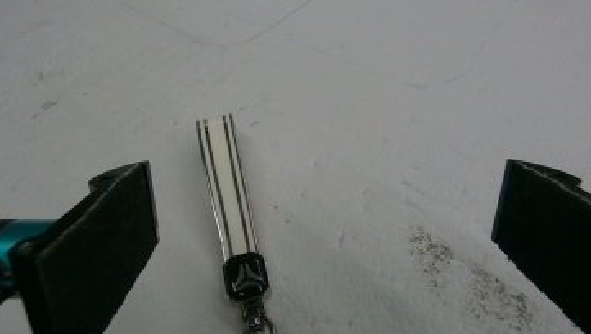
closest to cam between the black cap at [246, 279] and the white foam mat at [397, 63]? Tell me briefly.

Closer: the black cap

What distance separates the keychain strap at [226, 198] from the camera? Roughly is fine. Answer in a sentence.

The camera is 0.15 m from the keychain strap at [226, 198].

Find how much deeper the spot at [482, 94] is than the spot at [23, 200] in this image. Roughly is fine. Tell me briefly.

0.04 m.

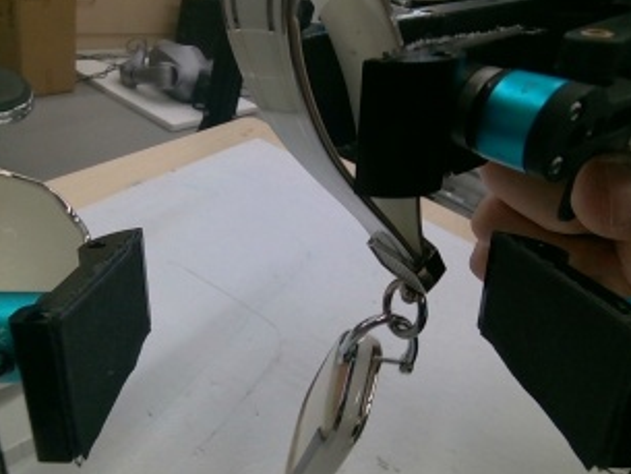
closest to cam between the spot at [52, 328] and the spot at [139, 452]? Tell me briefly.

Closer: the spot at [52, 328]

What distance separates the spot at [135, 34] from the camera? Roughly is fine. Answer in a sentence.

The camera is 2.81 m from the spot at [135, 34].

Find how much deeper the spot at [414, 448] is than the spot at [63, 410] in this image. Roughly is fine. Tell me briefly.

0.26 m.

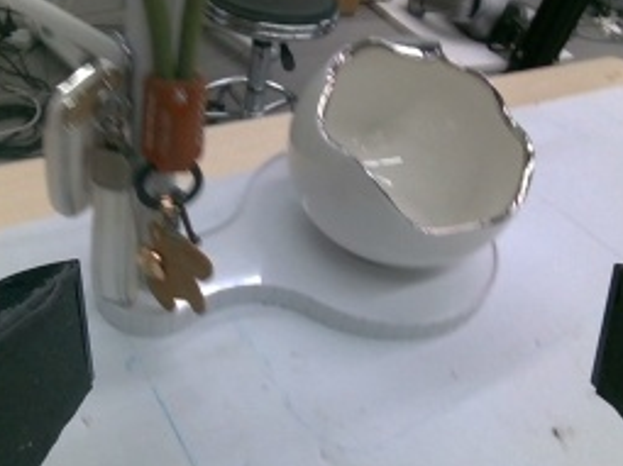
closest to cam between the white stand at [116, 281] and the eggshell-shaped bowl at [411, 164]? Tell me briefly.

Closer: the white stand

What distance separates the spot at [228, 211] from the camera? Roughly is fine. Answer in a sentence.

The camera is 0.33 m from the spot at [228, 211].

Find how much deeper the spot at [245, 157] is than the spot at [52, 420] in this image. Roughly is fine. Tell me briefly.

0.35 m.

